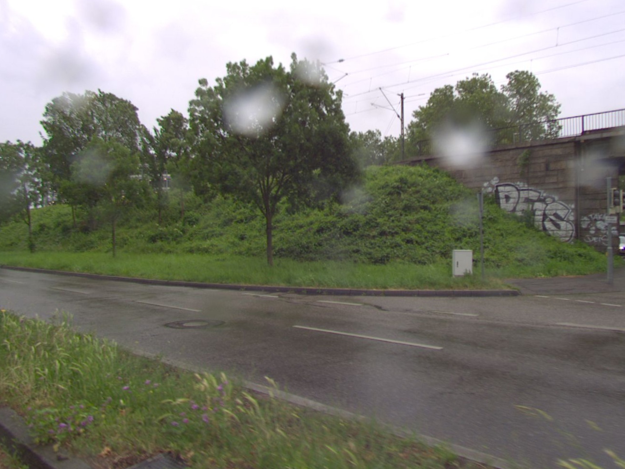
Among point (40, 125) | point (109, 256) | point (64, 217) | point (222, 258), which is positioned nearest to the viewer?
point (222, 258)

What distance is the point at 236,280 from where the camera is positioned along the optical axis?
55.3 ft

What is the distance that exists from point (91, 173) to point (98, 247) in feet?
35.2

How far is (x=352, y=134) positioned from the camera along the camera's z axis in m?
20.2

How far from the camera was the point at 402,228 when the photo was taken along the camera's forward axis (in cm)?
2279

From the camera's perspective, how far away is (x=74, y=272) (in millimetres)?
23935

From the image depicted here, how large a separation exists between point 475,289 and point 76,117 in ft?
140

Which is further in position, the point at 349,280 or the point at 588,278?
the point at 588,278

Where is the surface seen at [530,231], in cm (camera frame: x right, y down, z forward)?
(1107, -14, 2363)

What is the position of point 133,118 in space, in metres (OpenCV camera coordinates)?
(-17.33, -10.97, 47.50)

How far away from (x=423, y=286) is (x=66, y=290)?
1162 centimetres

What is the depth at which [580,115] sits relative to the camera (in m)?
23.4

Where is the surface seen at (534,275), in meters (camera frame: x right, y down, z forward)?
(8.06, 1.47, 16.95)

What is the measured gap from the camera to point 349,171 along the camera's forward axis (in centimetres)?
2000

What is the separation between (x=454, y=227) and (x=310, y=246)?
6.97m

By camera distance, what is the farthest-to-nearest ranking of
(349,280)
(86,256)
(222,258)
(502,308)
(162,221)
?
(162,221) > (86,256) > (222,258) > (349,280) > (502,308)

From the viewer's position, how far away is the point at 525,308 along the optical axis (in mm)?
10599

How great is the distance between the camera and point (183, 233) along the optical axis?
112 ft

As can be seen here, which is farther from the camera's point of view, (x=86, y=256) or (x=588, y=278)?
(x=86, y=256)

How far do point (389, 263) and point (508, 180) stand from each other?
419 inches

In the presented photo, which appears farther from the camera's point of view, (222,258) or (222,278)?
(222,258)

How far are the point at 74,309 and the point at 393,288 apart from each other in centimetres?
829

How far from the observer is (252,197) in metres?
19.9
